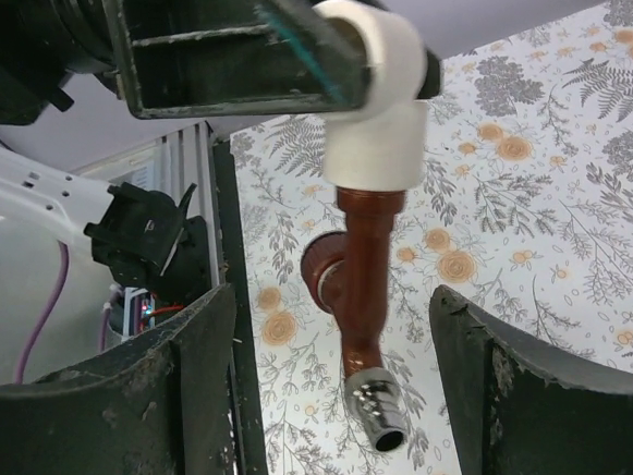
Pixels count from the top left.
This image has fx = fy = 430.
Operator: Does the faucet at (375, 143) need to move down or up in the image so that it reaches the fitting at (373, 391)?
Robot: Down
Operator: Can you tell me whether moving the gripper 20 mm forward would bring its fingertips beyond the faucet at (375, 143)?
Robot: No
Operator: hey, is the gripper to the right of the faucet at (375, 143) right now?
Robot: No
Operator: What's the sideways direction that gets the gripper in line with the fitting at (373, 391)?
Robot: Right
